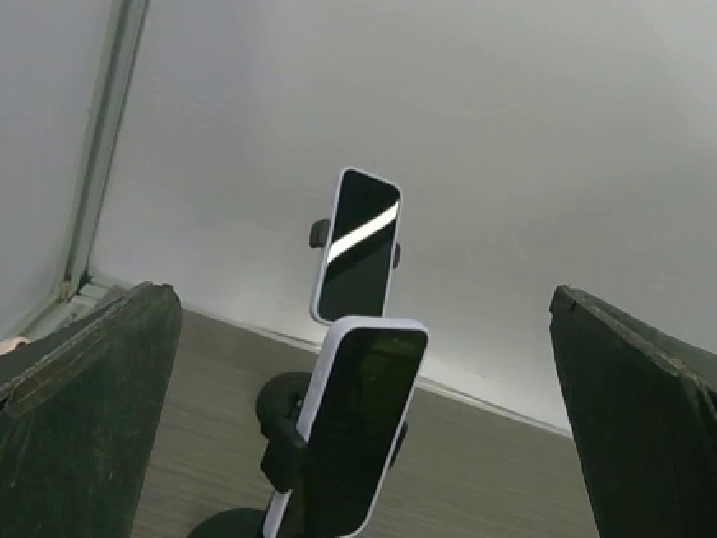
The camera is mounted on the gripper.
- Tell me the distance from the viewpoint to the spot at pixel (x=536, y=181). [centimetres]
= 73.0
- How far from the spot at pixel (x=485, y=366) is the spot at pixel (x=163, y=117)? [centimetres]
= 49.9
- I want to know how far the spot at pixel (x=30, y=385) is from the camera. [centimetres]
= 8.9
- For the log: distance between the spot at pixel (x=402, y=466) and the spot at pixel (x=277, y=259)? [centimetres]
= 28.5
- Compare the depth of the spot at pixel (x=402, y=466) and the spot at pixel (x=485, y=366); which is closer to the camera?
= spot at pixel (x=402, y=466)
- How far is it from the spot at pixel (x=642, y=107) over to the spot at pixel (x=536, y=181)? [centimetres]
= 13.8
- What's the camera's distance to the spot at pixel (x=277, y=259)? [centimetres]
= 79.6
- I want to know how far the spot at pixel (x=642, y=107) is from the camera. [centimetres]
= 68.4
